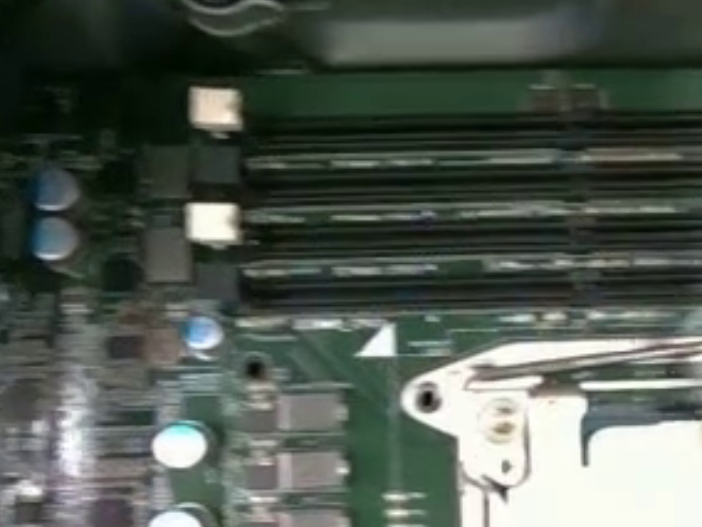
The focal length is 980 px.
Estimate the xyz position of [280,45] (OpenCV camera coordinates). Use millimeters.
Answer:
(-13, -40, 187)

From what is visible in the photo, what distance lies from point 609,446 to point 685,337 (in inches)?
1.04

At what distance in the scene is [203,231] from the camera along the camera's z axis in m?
0.167

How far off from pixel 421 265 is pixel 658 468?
57mm

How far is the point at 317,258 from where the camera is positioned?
0.183 m

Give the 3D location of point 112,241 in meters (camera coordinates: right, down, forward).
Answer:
(-0.044, -0.004, 0.188)

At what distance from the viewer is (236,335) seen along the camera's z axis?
183 mm

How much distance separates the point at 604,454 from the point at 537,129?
0.206ft

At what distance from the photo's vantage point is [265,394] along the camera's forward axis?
0.592ft

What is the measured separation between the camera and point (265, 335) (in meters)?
0.183

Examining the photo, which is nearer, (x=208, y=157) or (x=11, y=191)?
(x=208, y=157)

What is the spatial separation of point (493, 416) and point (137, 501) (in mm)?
66

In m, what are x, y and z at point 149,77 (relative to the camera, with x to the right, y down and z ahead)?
(-0.038, -0.035, 0.194)

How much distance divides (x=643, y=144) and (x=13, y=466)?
0.432ft

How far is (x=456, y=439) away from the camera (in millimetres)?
177

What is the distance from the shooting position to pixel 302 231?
0.602 feet

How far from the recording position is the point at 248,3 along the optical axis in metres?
0.169

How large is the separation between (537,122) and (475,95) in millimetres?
13

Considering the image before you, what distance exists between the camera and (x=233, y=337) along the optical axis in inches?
7.20
